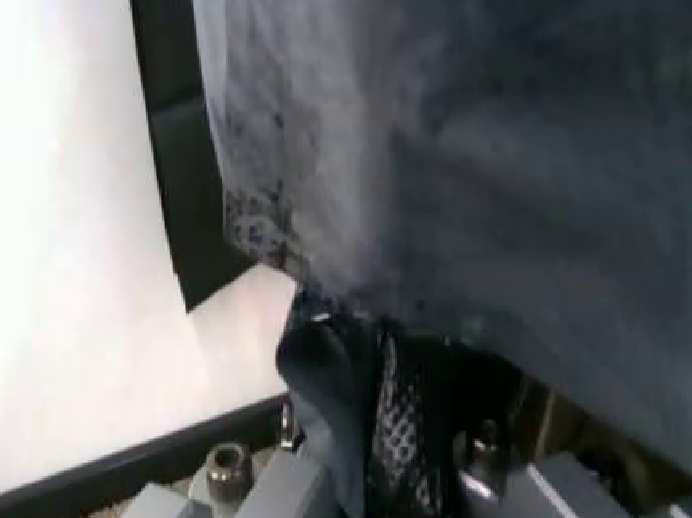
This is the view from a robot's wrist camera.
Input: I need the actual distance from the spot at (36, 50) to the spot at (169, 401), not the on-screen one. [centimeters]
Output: 26.1 cm
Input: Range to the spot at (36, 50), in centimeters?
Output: 28.6 cm
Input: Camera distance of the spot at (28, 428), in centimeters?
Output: 41.6 cm
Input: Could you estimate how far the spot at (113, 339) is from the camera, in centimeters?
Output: 41.0 cm
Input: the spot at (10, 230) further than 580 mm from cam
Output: no
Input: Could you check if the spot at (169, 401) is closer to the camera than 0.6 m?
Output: yes
